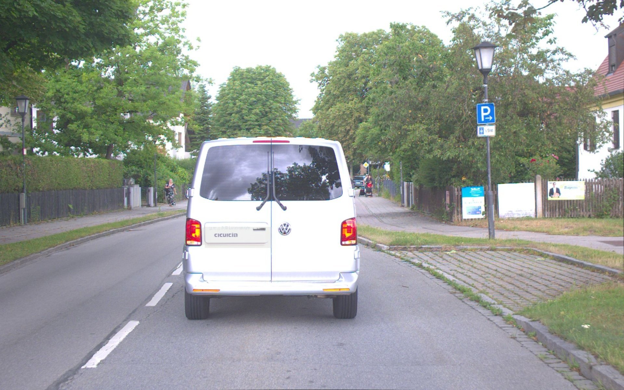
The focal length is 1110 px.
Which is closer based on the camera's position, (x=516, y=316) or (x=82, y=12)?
(x=516, y=316)

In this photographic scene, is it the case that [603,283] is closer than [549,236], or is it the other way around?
[603,283]

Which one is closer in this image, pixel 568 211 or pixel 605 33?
pixel 605 33

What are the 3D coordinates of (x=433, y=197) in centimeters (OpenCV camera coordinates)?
(451, 25, 4069)

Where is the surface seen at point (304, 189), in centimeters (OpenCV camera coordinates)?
(-5, -1, 1098)

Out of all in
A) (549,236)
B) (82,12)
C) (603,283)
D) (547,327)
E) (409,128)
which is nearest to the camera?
(547,327)

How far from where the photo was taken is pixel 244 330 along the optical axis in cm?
1129

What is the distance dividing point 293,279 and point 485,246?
38.6ft

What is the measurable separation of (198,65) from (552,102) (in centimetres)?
2548

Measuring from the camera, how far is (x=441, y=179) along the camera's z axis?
35.8 meters

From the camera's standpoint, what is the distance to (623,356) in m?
8.67

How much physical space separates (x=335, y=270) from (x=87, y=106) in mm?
38845

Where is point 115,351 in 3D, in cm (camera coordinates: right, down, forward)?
(-175, 143, 999)

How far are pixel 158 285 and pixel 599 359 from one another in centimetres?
875

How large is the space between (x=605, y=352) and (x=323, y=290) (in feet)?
9.91

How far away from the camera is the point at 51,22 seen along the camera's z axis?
20.1 metres

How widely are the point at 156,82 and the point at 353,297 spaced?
4133 centimetres

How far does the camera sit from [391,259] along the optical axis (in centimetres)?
2102

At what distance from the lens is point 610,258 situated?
18010 millimetres

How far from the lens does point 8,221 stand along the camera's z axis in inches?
1340

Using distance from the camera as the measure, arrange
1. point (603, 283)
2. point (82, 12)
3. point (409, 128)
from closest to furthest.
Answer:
point (603, 283), point (82, 12), point (409, 128)

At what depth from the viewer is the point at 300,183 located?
1096 cm

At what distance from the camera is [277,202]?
1094 cm
